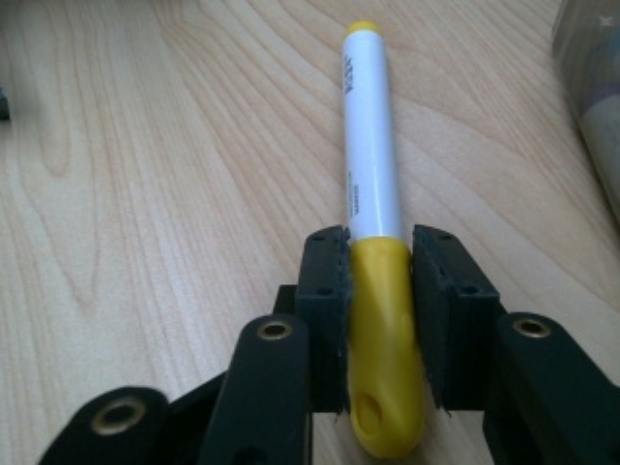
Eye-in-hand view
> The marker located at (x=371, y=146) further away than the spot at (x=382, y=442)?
Yes.
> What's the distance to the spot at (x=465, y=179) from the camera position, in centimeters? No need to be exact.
That's 13 cm.
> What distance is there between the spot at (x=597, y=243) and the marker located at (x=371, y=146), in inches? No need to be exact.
It's about 3 in.
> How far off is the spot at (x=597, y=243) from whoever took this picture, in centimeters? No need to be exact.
I'd say 11 cm.
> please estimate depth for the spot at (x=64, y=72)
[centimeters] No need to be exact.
16 cm.
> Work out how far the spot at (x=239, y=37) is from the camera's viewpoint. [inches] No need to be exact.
I'd say 7 in.
